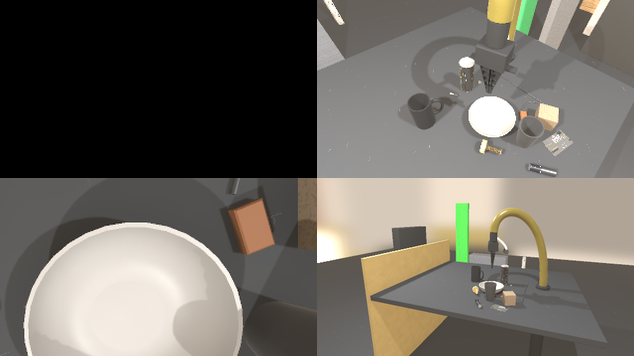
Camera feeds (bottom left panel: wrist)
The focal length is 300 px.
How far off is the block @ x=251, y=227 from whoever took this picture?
9.6 inches
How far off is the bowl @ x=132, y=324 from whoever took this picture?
9.7 inches
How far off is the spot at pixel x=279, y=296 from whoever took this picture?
10.6 inches
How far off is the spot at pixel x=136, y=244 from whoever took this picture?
8.7 inches
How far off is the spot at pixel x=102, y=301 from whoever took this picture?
9.4 inches
